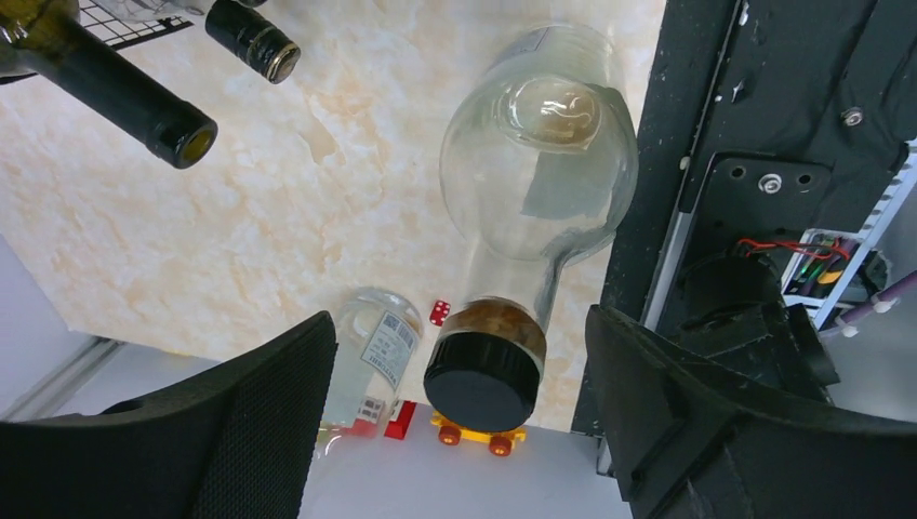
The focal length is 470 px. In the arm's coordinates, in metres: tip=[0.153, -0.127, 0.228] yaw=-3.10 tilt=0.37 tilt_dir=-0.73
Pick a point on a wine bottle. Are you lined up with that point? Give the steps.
Wine bottle: at (49, 45)
Spot straight below the gripper: (550, 112)
Error right in the image ≈ -0.201 m
Error up in the image ≈ 0.061 m
Image right, in the arm's axes = (cos(yaw), sin(yaw)) = (cos(-3.10), sin(-3.10)) = (-0.999, -0.042)
Image up, in the arm's axes = (-sin(yaw), cos(yaw)) = (0.042, -0.999)
Move = error right × image right + error up × image up = -0.201 × (-0.999, -0.042) + 0.061 × (0.042, -0.999) = (0.203, -0.052) m
Target = tip + move = (0.153, -0.127) + (0.203, -0.052) = (0.356, -0.179) m
Length of the move = √(0.203² + (-0.052)²) = 0.210 m
Lined up (within 0.02 m)? 0.210 ≥ 0.02, so no
